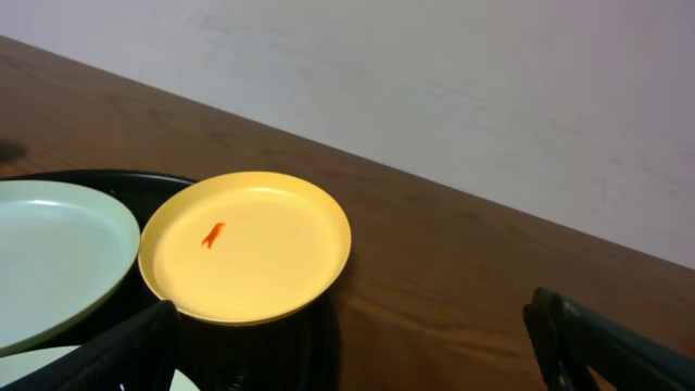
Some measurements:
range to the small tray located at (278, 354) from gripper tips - 0.193 m
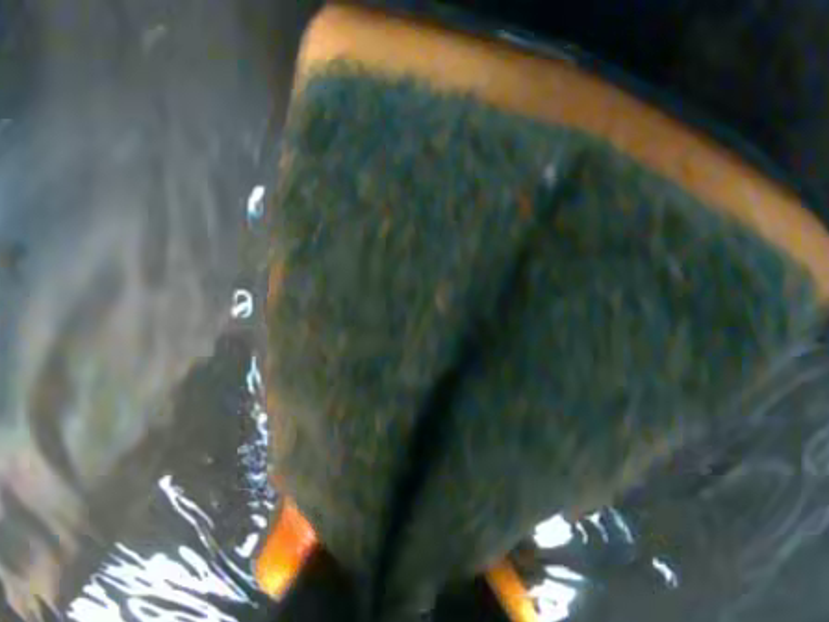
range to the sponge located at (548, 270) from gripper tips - 0.052 m
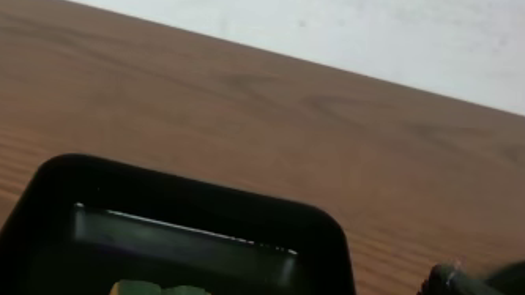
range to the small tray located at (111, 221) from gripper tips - 0.243 m
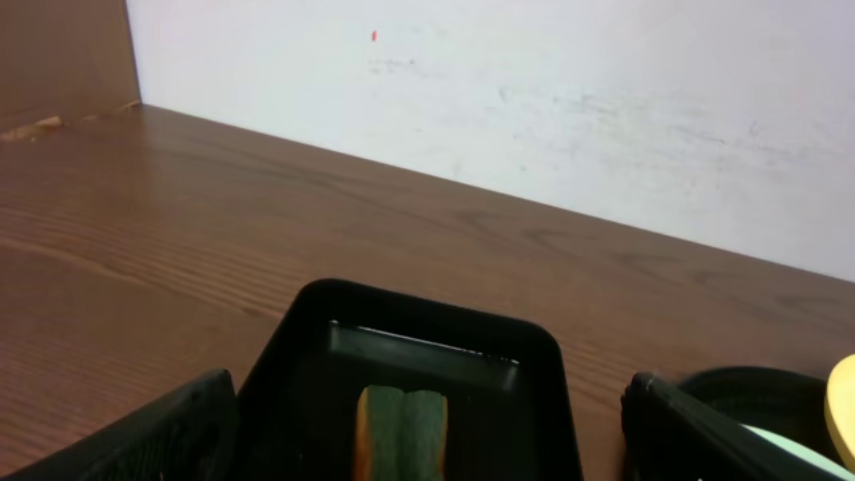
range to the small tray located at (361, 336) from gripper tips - 0.243 m
